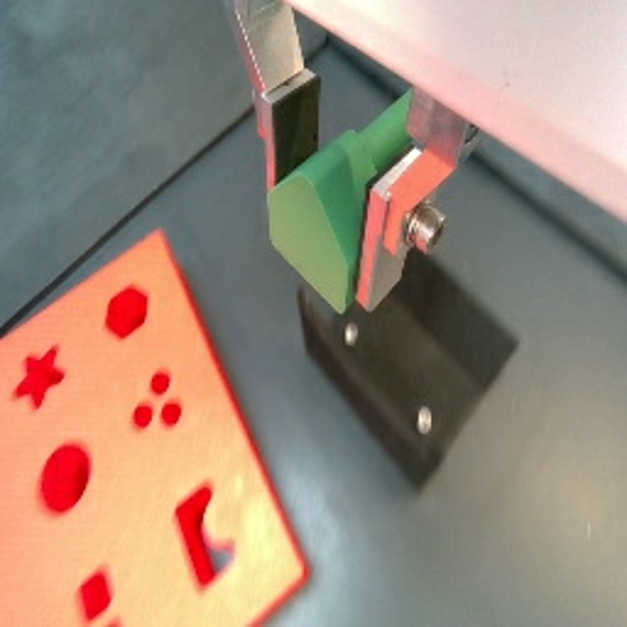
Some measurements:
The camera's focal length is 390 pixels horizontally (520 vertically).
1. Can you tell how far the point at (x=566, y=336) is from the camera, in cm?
30.8 cm
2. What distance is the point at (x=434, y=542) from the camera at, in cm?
26.5 cm
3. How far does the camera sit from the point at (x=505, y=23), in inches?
2.4 in
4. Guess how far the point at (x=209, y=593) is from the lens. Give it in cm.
22.1 cm
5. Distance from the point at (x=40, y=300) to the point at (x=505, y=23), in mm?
418 mm
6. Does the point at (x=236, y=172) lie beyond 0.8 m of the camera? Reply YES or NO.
NO
